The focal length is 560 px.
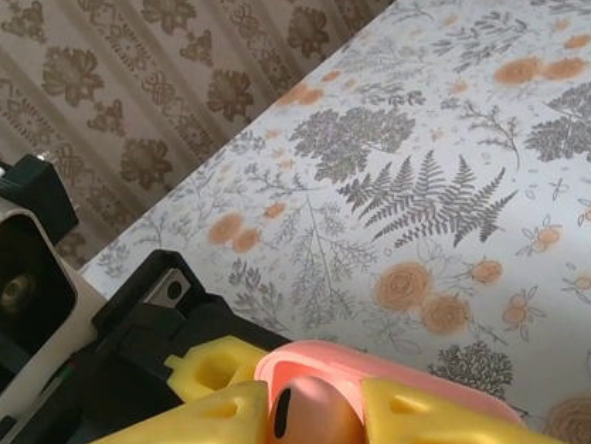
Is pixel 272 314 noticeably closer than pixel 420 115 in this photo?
Yes

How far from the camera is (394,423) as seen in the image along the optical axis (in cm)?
7.5

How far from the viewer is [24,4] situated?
581mm

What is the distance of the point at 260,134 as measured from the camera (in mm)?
641

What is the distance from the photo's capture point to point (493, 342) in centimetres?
31.6

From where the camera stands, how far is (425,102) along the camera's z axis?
51.8cm

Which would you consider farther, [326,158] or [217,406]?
[326,158]

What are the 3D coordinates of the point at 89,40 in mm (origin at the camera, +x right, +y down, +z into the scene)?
(-235, -207, 624)

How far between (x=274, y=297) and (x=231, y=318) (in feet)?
0.917

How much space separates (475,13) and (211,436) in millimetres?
616

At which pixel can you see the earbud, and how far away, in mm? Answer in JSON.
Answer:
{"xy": [309, 436], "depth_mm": 84}

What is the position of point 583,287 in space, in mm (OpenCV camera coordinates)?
(164, 37, 312)

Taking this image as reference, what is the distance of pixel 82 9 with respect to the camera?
61.0 cm

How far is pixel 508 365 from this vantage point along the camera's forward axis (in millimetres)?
303

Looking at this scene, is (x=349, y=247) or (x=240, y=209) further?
(x=240, y=209)

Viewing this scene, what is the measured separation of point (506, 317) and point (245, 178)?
1.096 feet

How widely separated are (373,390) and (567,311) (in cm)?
26.3

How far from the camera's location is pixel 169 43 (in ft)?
2.194
